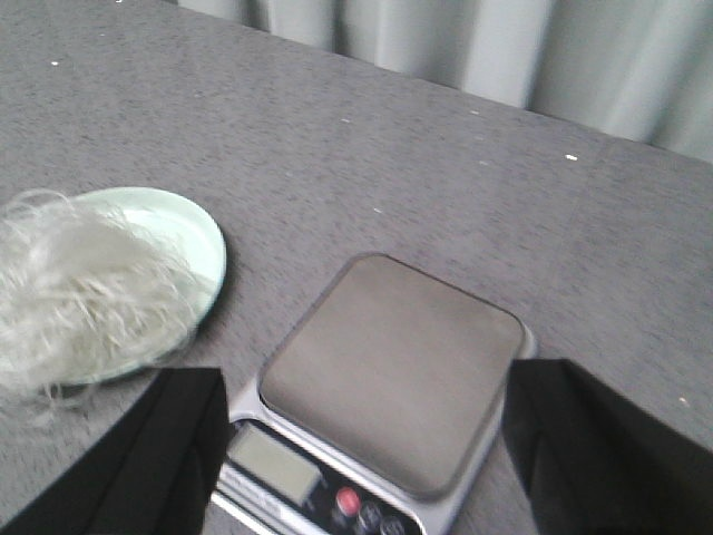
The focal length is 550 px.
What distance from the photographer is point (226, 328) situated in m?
0.406

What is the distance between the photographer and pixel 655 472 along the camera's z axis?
7.3 centimetres

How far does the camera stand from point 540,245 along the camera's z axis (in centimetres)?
45.5

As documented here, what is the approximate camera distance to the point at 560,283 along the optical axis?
43.1 cm

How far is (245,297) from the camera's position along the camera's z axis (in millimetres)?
423

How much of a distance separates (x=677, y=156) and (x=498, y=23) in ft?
0.696

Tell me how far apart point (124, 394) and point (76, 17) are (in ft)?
1.738

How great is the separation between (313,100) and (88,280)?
1.034 feet

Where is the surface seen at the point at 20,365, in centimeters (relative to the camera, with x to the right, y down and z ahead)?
(-20.3, 6.7, 33.7)

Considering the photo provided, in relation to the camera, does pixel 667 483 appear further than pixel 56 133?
No

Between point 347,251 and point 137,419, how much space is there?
36.5cm

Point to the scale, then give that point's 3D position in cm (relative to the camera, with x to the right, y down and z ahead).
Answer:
(391, 368), at (2.4, 7.2, 34.5)

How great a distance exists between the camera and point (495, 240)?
459 millimetres

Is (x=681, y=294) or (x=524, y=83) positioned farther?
(x=524, y=83)

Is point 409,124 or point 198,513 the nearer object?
point 198,513

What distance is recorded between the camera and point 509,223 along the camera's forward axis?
0.471 meters

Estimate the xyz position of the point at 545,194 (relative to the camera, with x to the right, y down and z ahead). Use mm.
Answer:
(172, -54, 493)

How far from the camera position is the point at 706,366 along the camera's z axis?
0.387m
